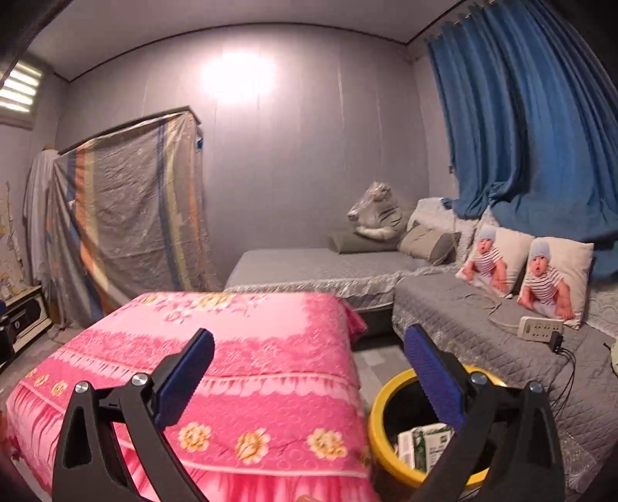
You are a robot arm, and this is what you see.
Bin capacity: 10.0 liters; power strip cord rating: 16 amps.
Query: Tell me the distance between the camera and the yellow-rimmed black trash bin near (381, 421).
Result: approx. 0.286 m
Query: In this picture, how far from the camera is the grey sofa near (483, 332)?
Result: approx. 0.646 m
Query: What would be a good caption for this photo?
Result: A robot gripper's view of a room with a pink floral cover, grey seating and a blue curtain.
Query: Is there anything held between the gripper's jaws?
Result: No, the gripper doesn't appear to be holding anything.
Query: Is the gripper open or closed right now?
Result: Wide open
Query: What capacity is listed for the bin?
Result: The bin's listed capacity is 10.0 liters.
